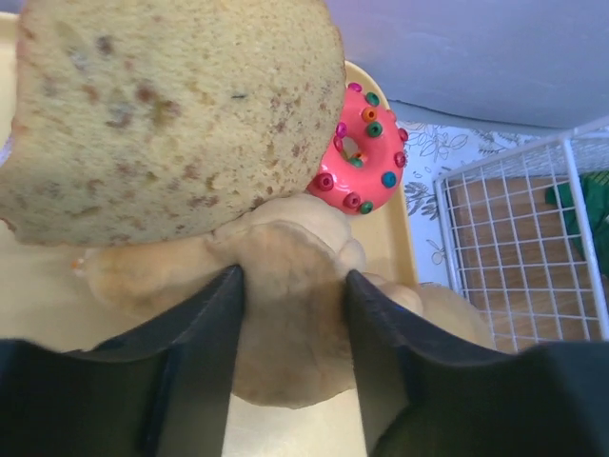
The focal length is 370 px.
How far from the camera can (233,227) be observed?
0.405 feet

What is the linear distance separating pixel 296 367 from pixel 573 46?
0.752 ft

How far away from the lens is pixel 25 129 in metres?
0.09

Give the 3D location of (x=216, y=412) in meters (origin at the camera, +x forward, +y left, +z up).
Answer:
(0.104, 0.023, -0.051)

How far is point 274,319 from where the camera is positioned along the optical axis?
0.13 metres

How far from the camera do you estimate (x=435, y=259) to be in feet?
0.75

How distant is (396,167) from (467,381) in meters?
0.16

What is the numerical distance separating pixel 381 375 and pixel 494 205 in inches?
7.95

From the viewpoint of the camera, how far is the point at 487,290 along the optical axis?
227 mm

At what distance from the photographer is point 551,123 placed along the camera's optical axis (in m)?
0.29

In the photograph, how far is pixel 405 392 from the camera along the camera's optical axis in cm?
6.6

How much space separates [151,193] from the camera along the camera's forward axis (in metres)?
0.10

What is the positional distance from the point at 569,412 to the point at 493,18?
0.21m

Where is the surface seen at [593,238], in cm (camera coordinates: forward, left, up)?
(25.7, -20.7, -0.4)

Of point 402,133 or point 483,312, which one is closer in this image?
point 402,133

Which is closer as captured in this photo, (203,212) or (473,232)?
(203,212)
